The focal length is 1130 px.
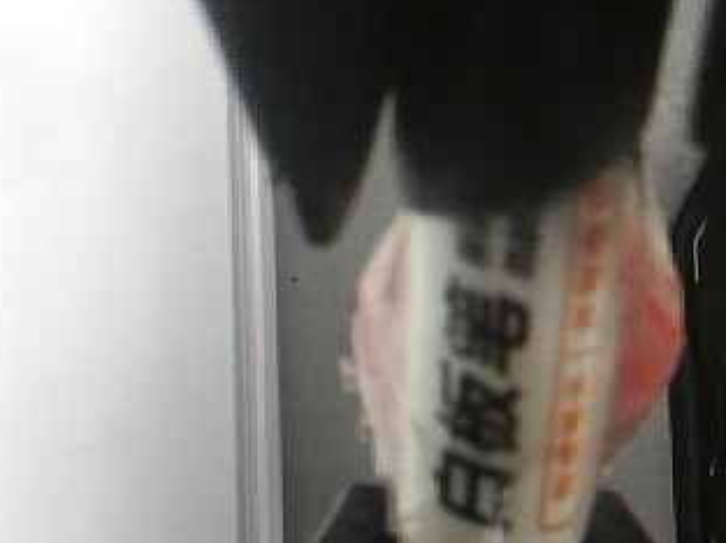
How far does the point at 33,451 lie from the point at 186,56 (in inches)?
5.28

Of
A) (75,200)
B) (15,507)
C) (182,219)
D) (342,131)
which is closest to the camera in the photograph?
(342,131)

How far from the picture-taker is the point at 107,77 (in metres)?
0.353

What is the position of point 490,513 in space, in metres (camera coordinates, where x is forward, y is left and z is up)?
(0.093, -0.010, -0.020)

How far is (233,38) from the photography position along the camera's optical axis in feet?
0.211

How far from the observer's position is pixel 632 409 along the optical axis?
103 mm

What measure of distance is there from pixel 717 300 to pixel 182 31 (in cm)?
64.6

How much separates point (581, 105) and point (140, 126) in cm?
29.7

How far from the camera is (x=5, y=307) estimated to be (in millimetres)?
321

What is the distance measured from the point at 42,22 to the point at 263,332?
0.384ft

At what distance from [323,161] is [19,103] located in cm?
27.5

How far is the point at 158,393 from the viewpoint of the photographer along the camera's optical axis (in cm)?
35.5

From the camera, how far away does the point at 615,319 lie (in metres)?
0.091

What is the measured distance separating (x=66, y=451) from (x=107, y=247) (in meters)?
0.061

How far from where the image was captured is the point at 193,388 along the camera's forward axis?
365 millimetres

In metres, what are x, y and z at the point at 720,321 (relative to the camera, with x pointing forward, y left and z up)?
(0.906, -0.292, -0.040)

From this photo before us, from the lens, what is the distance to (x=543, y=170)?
0.257ft

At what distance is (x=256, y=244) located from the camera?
38.7cm

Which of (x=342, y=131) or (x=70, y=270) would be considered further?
(x=70, y=270)

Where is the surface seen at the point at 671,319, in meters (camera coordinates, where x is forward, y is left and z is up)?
(0.103, -0.029, -0.004)

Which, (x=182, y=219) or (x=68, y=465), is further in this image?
(x=182, y=219)

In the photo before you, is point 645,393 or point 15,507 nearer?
point 645,393

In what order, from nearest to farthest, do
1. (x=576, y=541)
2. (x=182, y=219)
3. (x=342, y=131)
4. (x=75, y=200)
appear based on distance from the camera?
(x=342, y=131) → (x=576, y=541) → (x=75, y=200) → (x=182, y=219)
